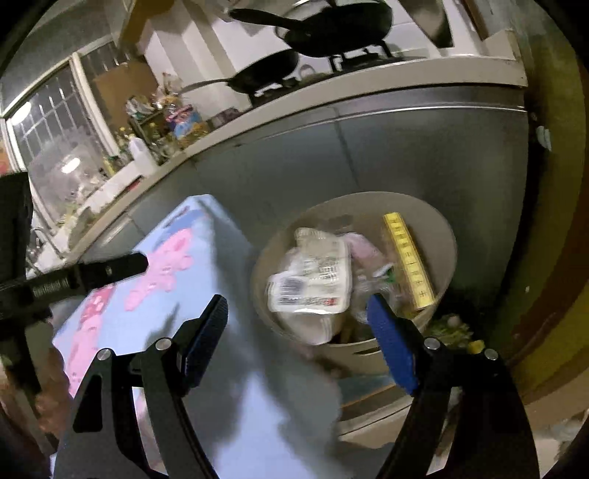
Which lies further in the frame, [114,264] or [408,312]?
[408,312]

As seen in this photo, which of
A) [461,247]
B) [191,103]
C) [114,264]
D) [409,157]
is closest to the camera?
[114,264]

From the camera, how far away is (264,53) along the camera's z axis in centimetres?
84.0

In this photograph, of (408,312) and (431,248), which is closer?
(408,312)

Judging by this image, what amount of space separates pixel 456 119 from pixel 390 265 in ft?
0.852

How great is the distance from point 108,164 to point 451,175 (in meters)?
1.669

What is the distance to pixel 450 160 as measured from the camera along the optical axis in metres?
0.305

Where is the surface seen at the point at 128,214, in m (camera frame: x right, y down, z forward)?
(-0.693, -0.111, 0.747)

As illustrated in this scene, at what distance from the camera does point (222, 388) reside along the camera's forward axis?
0.136m

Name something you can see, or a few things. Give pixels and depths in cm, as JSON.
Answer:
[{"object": "crumpled white wrapper", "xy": [313, 280], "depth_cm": 21.7}, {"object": "round bin", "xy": [442, 228], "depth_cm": 19.4}]

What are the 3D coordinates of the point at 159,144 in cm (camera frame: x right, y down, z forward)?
(-81.2, -57.5, 108.1)

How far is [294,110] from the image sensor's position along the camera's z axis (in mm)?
426

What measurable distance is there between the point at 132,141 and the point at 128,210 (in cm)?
44.6

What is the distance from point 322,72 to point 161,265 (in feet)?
3.184

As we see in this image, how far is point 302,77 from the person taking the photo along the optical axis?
865 mm

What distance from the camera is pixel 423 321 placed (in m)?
0.151

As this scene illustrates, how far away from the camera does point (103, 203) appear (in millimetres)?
949

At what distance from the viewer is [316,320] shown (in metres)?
0.197
